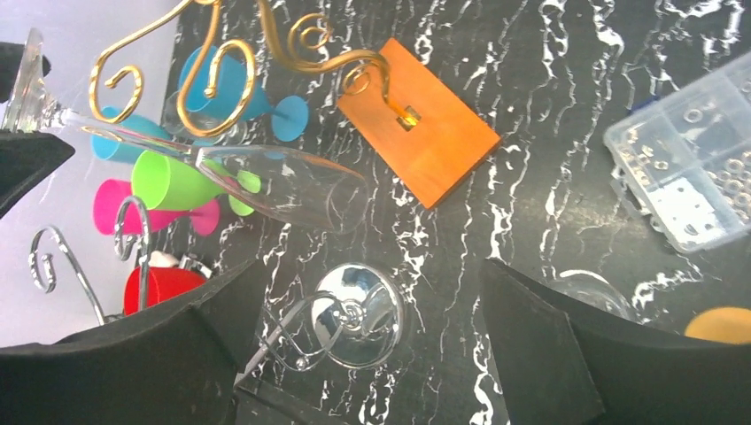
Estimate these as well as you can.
[INFO] fingertip plane to the wood block (mm): 283
[INFO] gripper lateral delta to the wood block (mm): right 74
